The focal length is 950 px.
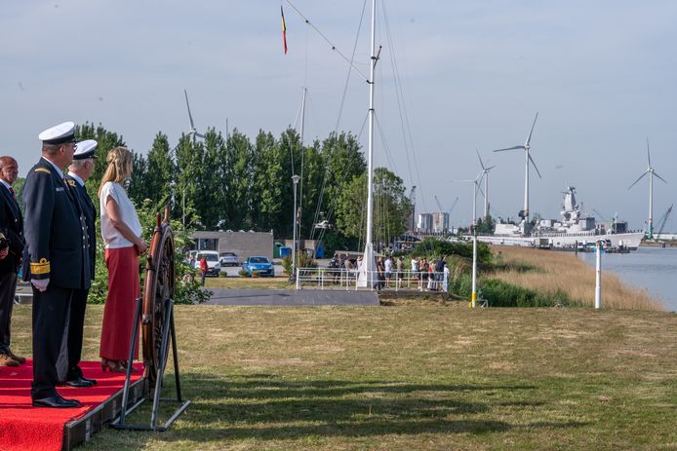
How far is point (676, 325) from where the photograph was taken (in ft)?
51.6

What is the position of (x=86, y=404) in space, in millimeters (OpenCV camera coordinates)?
(-1722, 1226, 6500)

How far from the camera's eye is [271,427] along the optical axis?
7.05 meters

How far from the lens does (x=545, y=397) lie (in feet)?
28.5

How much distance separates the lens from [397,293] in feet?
120

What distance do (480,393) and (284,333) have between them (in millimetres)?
5533

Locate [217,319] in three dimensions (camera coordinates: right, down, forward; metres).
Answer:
(-1.99, 1.55, 15.59)

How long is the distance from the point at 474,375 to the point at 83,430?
17.1 ft

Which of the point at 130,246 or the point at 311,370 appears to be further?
the point at 311,370

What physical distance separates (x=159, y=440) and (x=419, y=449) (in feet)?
5.79

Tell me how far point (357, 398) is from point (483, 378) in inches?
83.2

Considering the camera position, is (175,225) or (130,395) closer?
(130,395)

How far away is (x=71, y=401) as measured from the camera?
643 cm

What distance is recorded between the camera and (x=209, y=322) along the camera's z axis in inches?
597

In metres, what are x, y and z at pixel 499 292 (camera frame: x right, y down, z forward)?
(6.43, 2.68, 37.91)

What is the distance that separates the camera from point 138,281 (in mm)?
8109

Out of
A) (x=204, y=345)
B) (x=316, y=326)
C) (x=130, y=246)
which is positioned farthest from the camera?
(x=316, y=326)

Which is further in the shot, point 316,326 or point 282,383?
point 316,326

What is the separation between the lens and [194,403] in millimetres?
7965

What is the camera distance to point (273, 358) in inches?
446

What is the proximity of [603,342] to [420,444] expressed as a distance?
7669 mm

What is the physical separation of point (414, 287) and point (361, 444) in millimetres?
32630

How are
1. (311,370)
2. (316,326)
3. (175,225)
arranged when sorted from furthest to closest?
(175,225)
(316,326)
(311,370)
